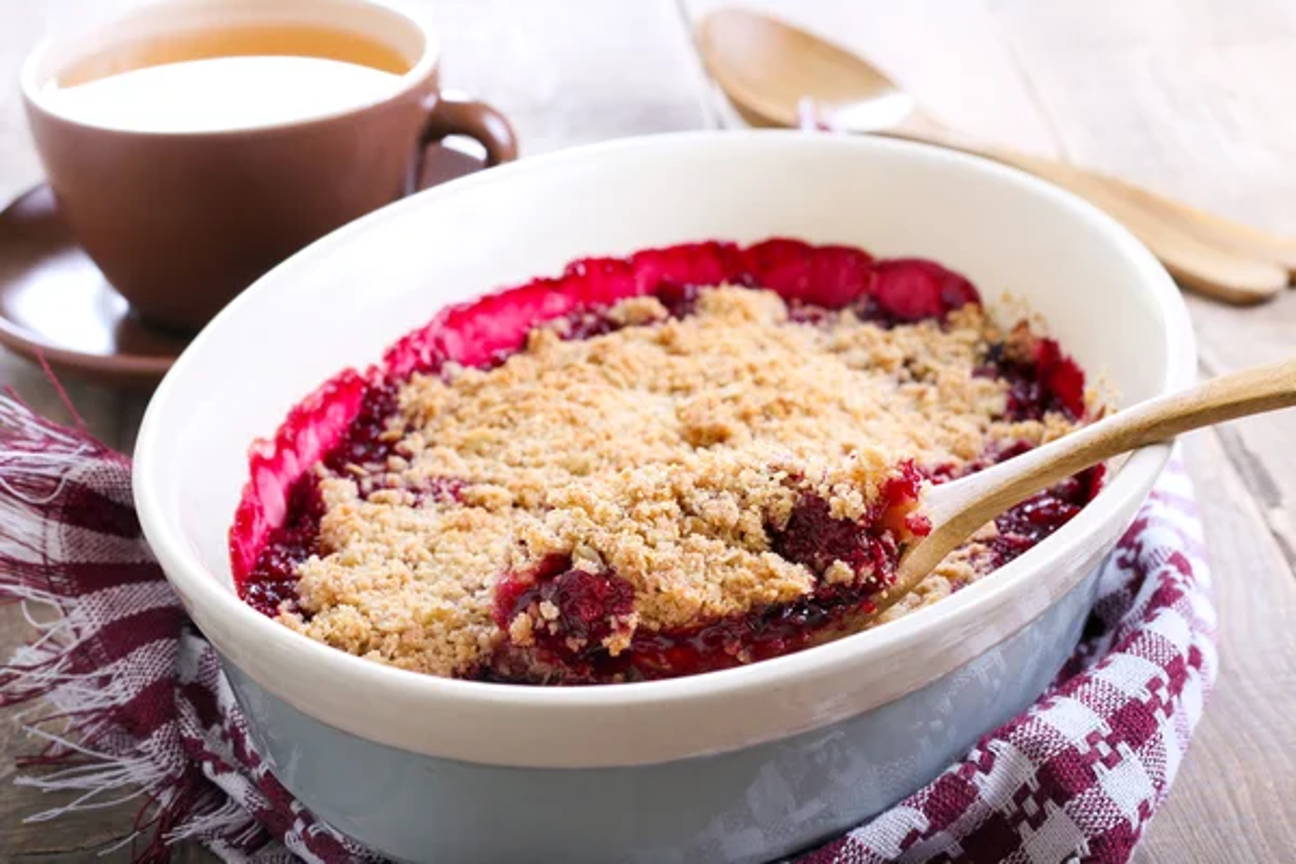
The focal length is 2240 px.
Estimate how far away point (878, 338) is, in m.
0.532
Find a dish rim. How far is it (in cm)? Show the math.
Pixel: (703, 683)
Edges: (158, 554), (1186, 381)
Span in pixels = sqrt((1186 - 158)^2 + (554 - 381)^2) = 1042 px
Actual span ≈ 18.5 cm
Distance = focal length * actual span / span in pixels = 2240 * 18.5 / 1042 = 39.8 cm
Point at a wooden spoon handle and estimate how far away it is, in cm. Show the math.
Pixel: (1158, 227)
Edges: (908, 124), (1288, 279)
Span in pixels = sqrt((1288 - 908)^2 + (279 - 124)^2) = 410 px
Actual span ≈ 11.3 cm
Distance = focal length * actual span / span in pixels = 2240 * 11.3 / 410 = 61.7 cm
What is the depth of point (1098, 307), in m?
0.508
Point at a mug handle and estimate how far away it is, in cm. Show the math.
Pixel: (465, 126)
Edges: (420, 132), (513, 130)
Span in pixels = sqrt((513 - 420)^2 + (132 - 130)^2) = 93 px
Actual span ≈ 2.4 cm
Distance = focal length * actual span / span in pixels = 2240 * 2.4 / 93 = 57.8 cm
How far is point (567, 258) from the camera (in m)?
0.548
